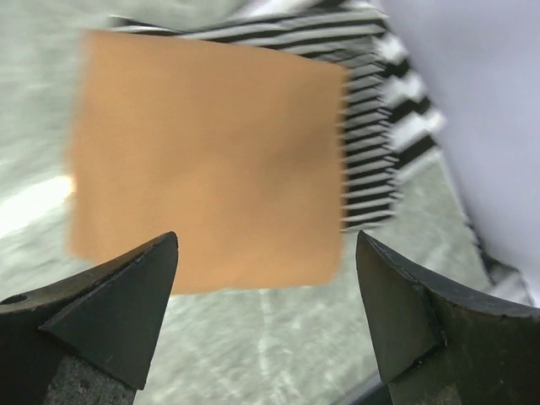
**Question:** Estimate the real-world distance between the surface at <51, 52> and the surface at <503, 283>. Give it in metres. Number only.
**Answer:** 0.517

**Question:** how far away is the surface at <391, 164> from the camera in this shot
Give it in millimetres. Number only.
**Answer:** 253

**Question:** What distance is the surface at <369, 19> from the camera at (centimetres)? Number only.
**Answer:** 24.6

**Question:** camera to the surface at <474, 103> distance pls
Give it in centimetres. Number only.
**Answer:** 30.0

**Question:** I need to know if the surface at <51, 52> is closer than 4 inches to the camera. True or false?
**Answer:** False.

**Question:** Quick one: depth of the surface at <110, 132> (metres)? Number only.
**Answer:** 0.222

